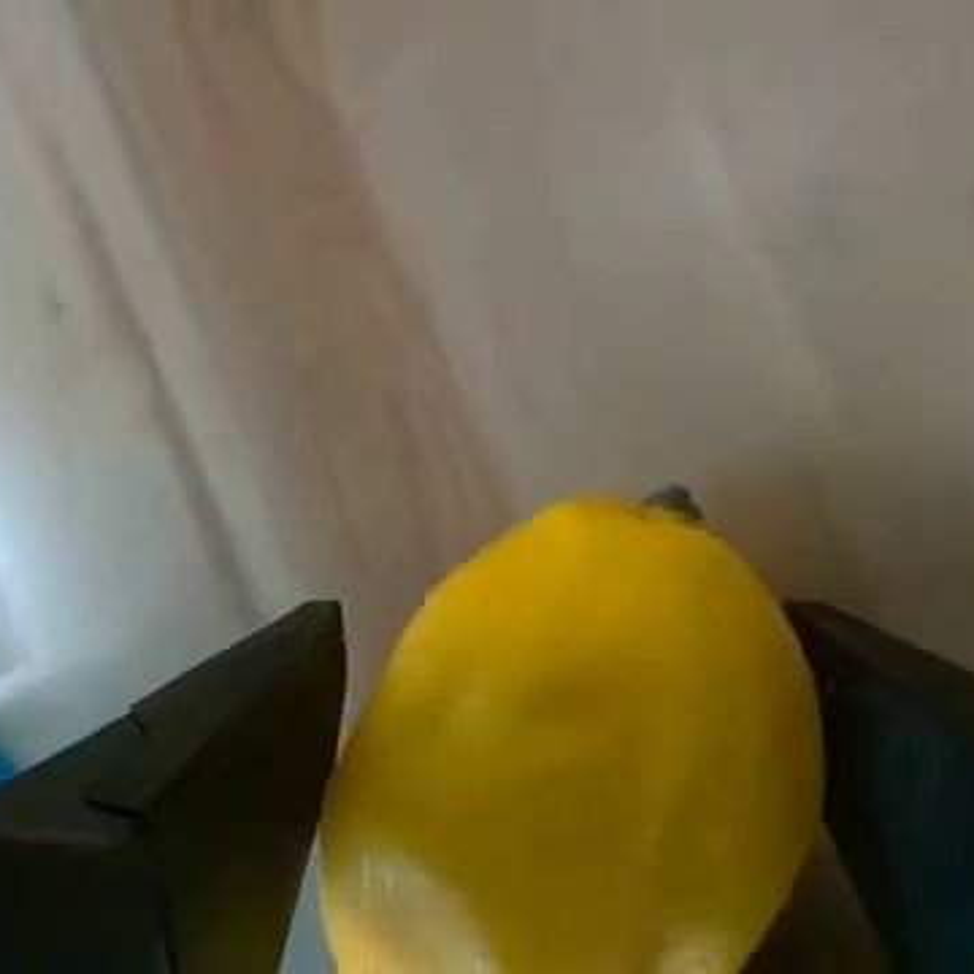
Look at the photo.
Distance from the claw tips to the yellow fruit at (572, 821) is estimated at 34 millimeters.
